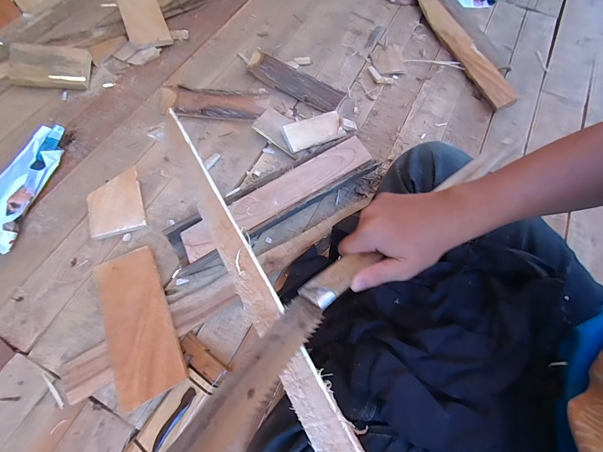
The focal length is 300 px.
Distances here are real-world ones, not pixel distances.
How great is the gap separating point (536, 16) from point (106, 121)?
121.7 centimetres

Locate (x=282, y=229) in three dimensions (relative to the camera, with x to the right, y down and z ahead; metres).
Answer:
(-0.037, 0.007, 0.582)

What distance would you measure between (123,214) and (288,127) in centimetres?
36.4

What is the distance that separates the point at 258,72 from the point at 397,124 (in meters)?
0.356

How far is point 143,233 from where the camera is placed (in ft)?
1.858

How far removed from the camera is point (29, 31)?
0.758 metres

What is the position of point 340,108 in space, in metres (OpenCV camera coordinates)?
(0.091, -0.278, 0.705)

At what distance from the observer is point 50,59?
0.687 meters

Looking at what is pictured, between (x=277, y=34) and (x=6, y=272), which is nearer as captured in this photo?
(x=6, y=272)

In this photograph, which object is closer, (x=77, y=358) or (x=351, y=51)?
(x=77, y=358)

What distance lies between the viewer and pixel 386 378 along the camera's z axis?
0.283m

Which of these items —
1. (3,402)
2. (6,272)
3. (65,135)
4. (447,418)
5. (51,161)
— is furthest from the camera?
(65,135)

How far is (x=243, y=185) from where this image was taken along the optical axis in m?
0.623

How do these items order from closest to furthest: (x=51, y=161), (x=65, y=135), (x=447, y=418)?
1. (x=447, y=418)
2. (x=51, y=161)
3. (x=65, y=135)

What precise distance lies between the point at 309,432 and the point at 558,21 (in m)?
1.243

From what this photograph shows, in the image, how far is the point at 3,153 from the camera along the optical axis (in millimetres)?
623

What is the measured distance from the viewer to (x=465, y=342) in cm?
31.4

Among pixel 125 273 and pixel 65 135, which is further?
pixel 65 135

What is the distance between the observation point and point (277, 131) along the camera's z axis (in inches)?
25.66

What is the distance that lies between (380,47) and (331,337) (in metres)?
0.782

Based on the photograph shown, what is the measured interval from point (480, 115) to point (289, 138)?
47.4 centimetres

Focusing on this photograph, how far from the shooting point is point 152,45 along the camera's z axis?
748mm

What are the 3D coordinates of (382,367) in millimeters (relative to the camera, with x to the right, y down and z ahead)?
(79, 138, 292)
